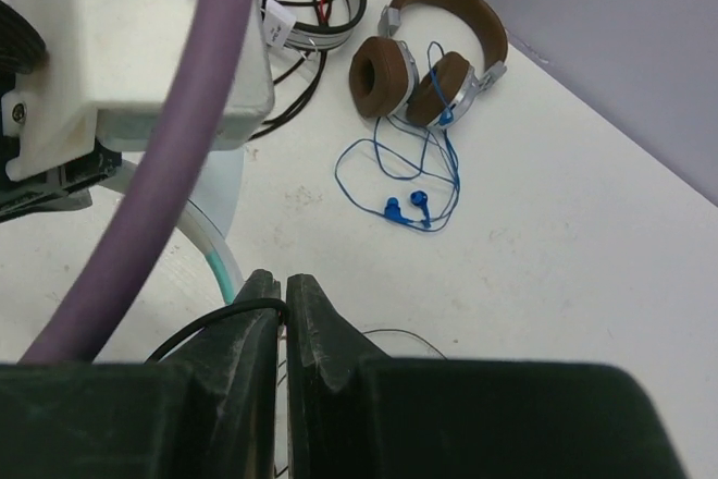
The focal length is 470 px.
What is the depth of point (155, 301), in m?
0.42
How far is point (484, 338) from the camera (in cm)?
46.2
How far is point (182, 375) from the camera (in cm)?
3.9
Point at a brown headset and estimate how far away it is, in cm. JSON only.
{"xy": [385, 89], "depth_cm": 46.4}
